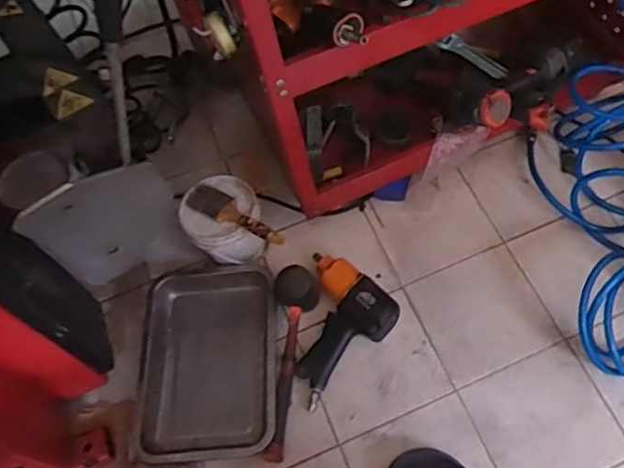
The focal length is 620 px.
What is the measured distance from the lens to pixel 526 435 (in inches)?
36.37

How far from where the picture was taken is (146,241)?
0.970m

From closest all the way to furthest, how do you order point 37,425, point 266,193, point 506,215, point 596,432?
point 596,432 < point 37,425 < point 506,215 < point 266,193

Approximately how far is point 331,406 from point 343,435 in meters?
0.049

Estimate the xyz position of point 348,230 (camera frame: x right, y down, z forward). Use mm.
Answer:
(70, -6, 1169)

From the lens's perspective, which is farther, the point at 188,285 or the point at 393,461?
the point at 188,285

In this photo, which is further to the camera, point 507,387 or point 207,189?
point 207,189

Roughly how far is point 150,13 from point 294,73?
0.736 metres

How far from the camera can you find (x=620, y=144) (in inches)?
41.89

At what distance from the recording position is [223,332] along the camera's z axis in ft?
3.679

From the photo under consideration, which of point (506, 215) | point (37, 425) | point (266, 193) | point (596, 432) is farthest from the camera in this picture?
point (266, 193)

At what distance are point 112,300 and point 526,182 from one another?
2.577 feet

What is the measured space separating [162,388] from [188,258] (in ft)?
0.815

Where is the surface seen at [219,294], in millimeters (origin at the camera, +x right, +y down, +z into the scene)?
(-161, 108, 1131)

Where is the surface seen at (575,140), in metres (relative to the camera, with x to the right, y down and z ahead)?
(0.468, -0.167, 1.068)

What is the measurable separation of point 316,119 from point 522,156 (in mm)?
406

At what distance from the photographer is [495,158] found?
3.872ft

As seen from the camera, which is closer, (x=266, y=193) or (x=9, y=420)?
(x=9, y=420)

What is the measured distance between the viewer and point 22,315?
0.817 meters

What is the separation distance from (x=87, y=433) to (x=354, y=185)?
59.9cm

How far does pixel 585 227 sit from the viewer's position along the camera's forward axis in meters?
1.091

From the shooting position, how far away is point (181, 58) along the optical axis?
128.5cm

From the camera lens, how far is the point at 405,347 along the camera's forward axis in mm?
1032
